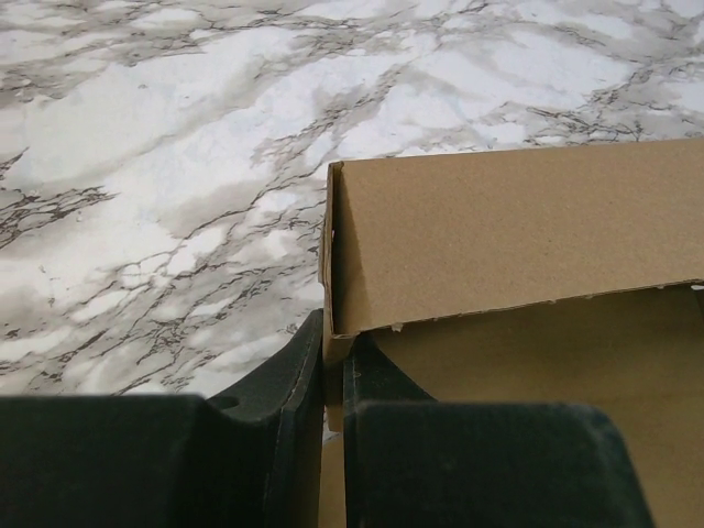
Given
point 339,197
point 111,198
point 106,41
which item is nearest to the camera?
point 339,197

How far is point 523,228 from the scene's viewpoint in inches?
4.18

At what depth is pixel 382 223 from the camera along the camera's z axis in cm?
10.4

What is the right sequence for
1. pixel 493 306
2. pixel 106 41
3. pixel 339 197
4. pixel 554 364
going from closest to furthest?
pixel 493 306 → pixel 339 197 → pixel 554 364 → pixel 106 41

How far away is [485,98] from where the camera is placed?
28.4cm

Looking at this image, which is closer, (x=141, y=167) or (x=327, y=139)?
(x=141, y=167)

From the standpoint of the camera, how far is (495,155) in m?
0.120

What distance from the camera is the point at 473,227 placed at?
105mm

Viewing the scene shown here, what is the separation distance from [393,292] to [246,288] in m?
0.122

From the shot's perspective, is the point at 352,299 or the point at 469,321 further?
the point at 469,321

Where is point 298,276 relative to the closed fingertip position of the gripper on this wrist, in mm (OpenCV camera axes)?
(-21, -15, 59)

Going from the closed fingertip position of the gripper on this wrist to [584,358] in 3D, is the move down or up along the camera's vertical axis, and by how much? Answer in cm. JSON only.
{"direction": "down", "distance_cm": 2.1}

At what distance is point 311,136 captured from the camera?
0.825ft

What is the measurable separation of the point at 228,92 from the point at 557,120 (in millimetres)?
212

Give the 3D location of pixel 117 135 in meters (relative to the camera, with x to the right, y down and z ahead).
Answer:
(-0.132, -0.074, 0.237)

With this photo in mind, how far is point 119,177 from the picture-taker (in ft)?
0.735

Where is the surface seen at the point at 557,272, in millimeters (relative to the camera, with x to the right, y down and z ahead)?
(47, 1, 100)

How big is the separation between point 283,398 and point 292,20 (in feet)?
0.989

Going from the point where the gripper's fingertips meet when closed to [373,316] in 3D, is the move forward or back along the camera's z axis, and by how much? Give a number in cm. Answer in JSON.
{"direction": "back", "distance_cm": 5.7}

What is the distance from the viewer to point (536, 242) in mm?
104

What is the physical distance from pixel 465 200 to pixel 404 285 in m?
0.030

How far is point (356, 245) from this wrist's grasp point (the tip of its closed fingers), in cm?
5.3

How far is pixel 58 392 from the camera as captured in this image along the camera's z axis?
0.172m

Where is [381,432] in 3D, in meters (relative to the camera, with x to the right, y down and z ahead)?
(0.002, 0.012, 0.032)

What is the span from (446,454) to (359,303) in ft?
0.226

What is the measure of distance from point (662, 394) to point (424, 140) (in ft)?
0.585

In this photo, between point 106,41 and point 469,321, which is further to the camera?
point 106,41
